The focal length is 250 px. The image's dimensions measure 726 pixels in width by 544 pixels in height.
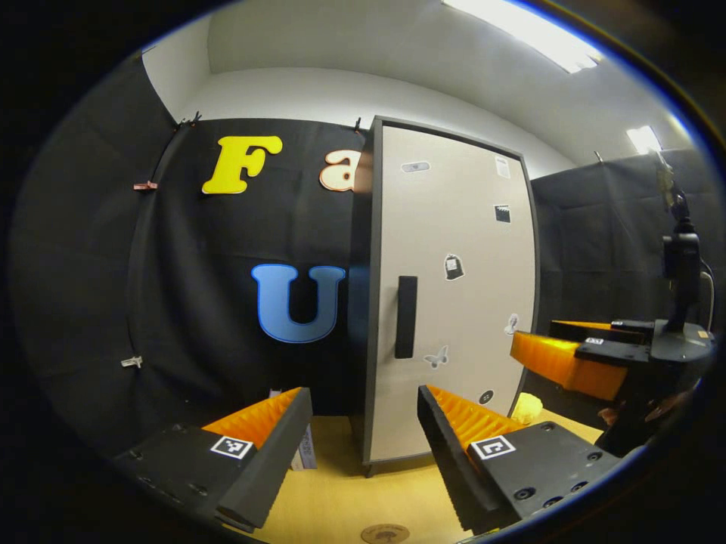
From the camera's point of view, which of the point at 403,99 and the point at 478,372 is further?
the point at 403,99

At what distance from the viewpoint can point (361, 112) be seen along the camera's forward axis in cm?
102.3

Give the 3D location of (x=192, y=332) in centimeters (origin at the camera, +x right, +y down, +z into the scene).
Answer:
(-59.8, 23.7, 67.2)

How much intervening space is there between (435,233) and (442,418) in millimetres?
356

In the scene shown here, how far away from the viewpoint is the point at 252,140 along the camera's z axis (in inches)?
31.33

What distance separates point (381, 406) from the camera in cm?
37.9

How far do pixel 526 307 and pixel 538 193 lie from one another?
4.026ft

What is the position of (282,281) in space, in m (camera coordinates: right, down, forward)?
(-0.272, 0.036, 0.783)

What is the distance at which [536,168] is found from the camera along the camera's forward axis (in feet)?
4.72

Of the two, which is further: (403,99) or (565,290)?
(403,99)

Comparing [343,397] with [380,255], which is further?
[343,397]

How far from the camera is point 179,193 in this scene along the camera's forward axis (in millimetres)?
682

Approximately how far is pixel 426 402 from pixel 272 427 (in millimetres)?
91

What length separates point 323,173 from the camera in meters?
0.88

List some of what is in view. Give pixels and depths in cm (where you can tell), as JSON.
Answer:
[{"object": "tabletop", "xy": [344, 502]}, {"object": "shared cabinet door", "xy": [453, 287], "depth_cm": 40.5}]

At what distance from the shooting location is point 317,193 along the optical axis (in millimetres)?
856

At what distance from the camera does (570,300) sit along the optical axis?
0.93 m

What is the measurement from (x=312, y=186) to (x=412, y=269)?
64.8 centimetres
